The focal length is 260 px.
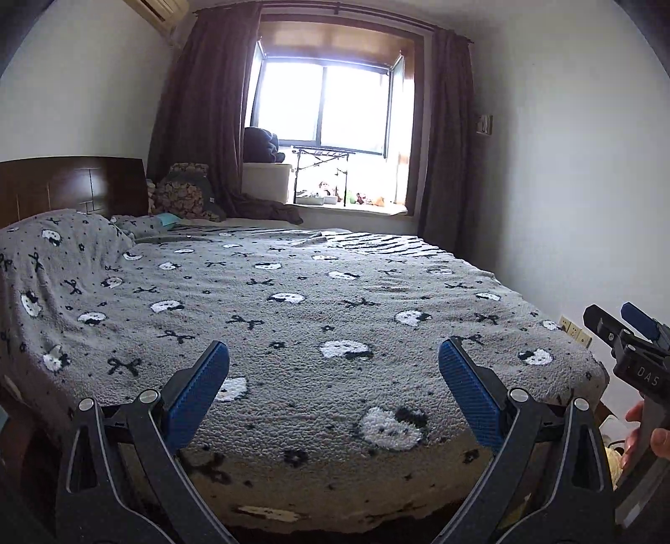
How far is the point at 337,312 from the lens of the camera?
59.4cm

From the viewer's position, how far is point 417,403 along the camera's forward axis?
32.3 centimetres

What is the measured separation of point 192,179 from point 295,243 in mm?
1053

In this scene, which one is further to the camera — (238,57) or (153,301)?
(238,57)

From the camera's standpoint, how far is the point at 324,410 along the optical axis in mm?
311

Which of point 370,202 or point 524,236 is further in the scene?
point 370,202

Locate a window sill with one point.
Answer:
(349, 208)

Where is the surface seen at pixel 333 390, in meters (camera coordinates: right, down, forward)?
(-0.003, 0.179, 0.351)

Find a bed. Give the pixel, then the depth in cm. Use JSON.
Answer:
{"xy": [293, 301], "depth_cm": 63.1}

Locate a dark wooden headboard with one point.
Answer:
(71, 184)

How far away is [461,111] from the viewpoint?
161.1cm

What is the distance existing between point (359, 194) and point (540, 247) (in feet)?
6.038

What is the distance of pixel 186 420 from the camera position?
66 millimetres

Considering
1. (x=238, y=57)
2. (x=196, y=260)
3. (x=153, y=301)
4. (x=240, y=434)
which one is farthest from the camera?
(x=238, y=57)

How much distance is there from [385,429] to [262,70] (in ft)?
10.028

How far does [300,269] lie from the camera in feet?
2.753

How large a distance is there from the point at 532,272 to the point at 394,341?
139.6cm

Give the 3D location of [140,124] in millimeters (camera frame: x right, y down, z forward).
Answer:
(-1400, -1036, 1226)

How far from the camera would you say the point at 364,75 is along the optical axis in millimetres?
2236

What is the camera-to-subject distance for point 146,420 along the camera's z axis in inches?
2.02
